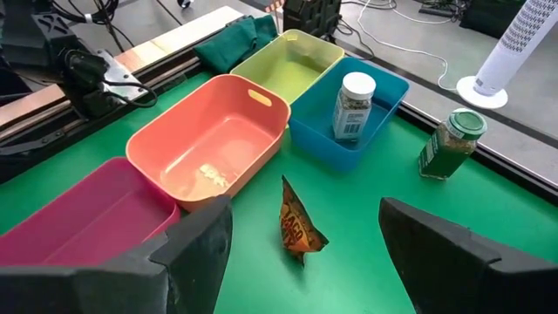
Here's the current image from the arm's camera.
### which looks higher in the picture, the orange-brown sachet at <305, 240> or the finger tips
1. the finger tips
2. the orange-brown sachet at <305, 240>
1

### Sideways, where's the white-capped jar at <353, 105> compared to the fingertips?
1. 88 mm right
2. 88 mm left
1

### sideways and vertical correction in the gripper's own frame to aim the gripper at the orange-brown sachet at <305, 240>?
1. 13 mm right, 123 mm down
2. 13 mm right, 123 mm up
1

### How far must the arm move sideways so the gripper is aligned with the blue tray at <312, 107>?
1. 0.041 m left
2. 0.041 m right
2

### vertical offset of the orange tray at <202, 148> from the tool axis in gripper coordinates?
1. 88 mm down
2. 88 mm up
1

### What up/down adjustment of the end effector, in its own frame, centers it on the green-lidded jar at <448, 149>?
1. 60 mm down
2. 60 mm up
1

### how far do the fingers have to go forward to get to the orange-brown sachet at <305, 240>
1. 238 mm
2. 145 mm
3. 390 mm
2

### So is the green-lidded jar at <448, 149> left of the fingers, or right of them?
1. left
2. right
2

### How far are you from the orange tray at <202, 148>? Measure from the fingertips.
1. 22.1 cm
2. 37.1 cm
2

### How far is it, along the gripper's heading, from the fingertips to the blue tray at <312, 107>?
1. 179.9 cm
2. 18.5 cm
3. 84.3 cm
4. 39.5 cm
4

